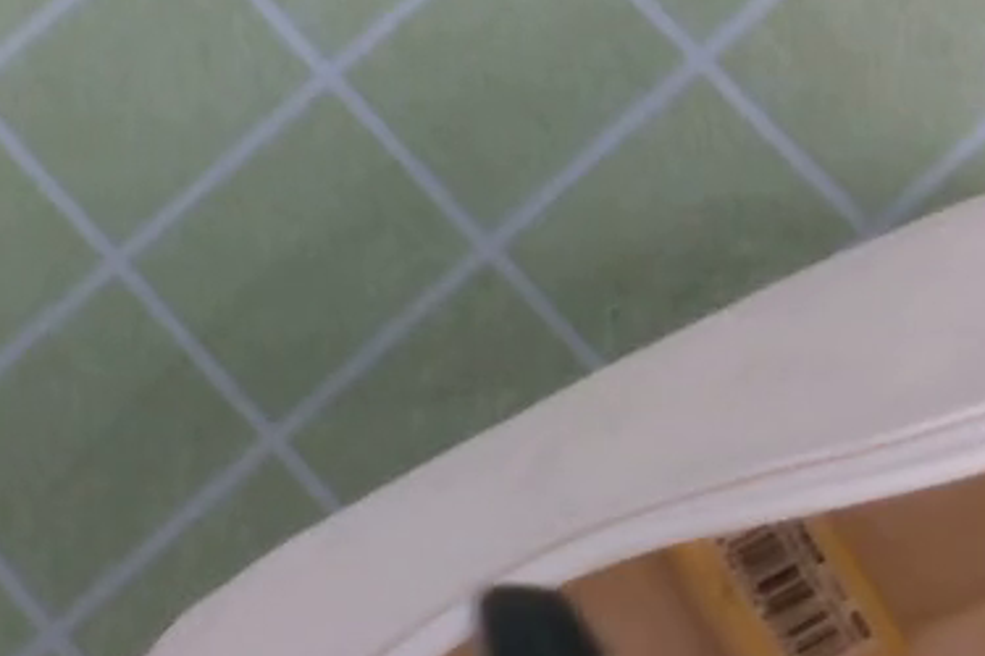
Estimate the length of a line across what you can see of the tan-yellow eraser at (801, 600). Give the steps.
Physical size ≈ 2.7 cm
Edge pixels: (723, 646), (857, 569)
Apparent size = √((857 - 723)² + (646 - 569)²) = 155 px
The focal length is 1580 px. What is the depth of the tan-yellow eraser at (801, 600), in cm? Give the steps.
Distance = focal length × physical size / apparent size = 1580 × 2.7 / 155 = 27.5 cm
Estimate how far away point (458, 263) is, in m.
0.292
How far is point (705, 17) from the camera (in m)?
0.297
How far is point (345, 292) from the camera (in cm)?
29.2
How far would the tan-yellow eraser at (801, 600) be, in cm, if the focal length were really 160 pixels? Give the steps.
Distance = focal length × physical size / apparent size = 160 × 2.7 / 155 = 2.8 cm
